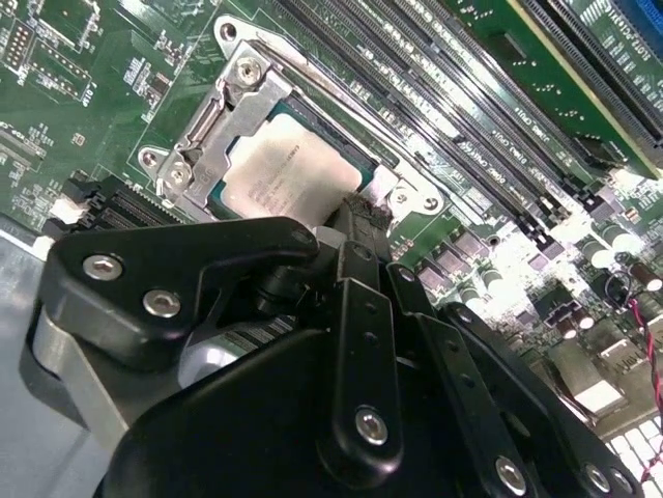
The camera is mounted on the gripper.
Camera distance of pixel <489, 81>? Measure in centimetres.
13.6
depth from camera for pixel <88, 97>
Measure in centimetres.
14.6
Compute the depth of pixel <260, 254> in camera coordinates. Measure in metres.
0.097
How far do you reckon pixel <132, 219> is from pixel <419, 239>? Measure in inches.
4.6
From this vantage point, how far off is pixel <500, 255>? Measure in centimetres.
17.0
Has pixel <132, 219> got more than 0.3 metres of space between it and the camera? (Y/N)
N
